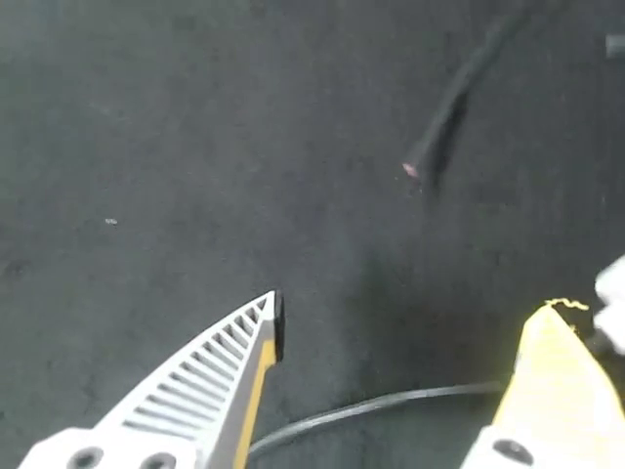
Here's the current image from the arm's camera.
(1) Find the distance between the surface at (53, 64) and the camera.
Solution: Roughly 20.5 cm.
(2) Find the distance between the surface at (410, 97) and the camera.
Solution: Roughly 16.4 cm.
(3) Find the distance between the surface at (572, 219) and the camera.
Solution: Roughly 14.5 cm.
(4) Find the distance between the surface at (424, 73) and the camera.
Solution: Roughly 16.5 cm.
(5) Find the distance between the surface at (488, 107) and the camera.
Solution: Roughly 15.7 cm.
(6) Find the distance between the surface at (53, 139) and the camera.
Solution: Roughly 19.9 cm.
